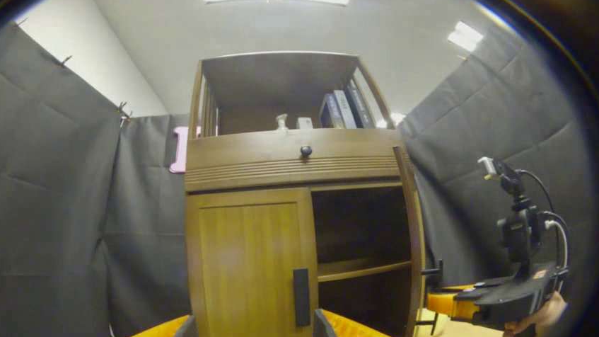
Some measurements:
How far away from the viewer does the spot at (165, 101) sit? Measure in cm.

217.2 centimetres

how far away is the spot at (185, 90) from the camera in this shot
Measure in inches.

83.4 inches

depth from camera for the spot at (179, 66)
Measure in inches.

72.0 inches

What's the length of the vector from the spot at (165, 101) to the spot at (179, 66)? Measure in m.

0.569 metres

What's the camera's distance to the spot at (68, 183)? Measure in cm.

63.8 centimetres

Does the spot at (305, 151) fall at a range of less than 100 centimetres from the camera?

yes

